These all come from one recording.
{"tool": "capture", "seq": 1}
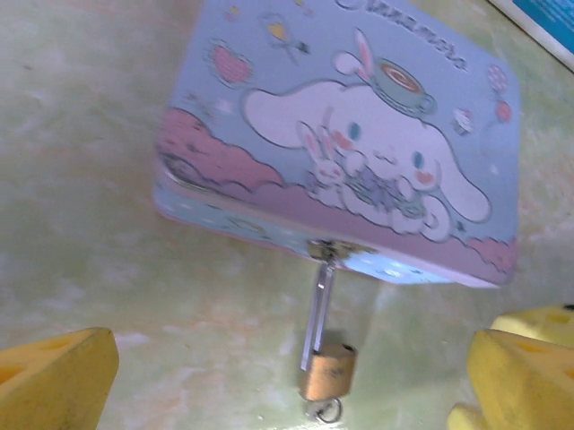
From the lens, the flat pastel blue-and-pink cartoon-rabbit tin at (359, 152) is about six inches away.
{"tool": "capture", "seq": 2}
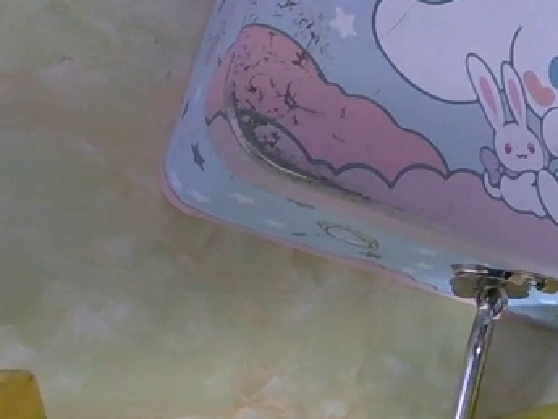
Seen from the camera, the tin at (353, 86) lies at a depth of five inches.
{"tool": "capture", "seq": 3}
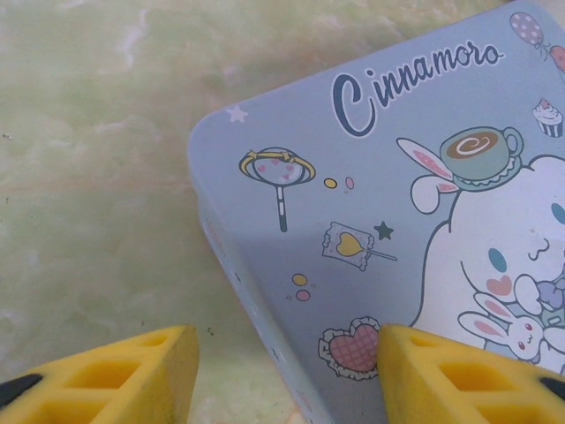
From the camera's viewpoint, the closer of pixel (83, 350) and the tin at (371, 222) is the tin at (371, 222).
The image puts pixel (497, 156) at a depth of five inches.
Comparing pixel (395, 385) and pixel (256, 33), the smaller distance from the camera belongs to pixel (395, 385).
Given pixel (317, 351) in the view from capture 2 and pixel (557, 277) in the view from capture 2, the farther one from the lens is pixel (317, 351) in the view from capture 2.
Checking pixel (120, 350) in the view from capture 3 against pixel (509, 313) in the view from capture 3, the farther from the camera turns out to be pixel (509, 313) in the view from capture 3.
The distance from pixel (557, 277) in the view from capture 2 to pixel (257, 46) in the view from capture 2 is three inches.
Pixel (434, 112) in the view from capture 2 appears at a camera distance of five inches.
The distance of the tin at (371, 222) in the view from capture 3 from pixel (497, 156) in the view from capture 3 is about two inches.
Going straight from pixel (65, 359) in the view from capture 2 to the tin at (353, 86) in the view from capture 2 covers four inches.
